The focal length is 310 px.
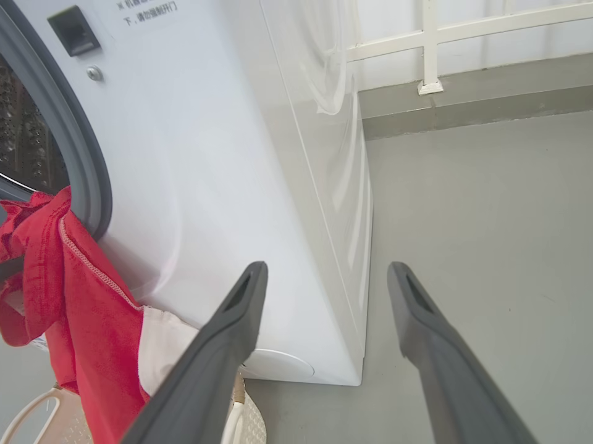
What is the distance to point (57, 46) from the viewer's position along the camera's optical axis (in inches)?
7.36

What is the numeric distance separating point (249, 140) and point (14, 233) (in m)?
0.293

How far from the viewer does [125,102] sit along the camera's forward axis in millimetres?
198

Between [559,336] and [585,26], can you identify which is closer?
[559,336]

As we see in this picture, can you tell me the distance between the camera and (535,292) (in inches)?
17.53

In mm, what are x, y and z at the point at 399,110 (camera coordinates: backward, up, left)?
(-959, 351, -327)

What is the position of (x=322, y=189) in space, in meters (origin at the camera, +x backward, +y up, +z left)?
(-0.270, 0.029, -0.023)

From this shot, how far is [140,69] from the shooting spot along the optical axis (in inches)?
6.48

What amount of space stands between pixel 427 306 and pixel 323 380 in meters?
0.378

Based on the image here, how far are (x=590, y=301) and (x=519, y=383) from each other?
182mm

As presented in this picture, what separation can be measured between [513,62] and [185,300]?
4.142 ft

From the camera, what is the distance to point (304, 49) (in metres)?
0.250

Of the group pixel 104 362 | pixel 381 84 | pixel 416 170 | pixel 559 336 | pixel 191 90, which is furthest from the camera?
pixel 381 84

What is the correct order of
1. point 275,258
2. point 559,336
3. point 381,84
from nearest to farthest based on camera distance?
1. point 275,258
2. point 559,336
3. point 381,84

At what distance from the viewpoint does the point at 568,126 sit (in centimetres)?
75.0

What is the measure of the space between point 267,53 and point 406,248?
50.9 centimetres

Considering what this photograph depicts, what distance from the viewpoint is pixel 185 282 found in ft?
0.961

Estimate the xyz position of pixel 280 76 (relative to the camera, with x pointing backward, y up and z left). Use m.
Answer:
(-0.194, 0.089, 0.009)

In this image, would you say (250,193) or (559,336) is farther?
(559,336)

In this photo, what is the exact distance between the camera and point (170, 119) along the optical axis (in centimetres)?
18.1

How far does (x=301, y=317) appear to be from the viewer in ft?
0.971

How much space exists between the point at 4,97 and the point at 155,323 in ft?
1.690

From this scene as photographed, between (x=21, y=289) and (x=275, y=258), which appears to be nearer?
(x=275, y=258)
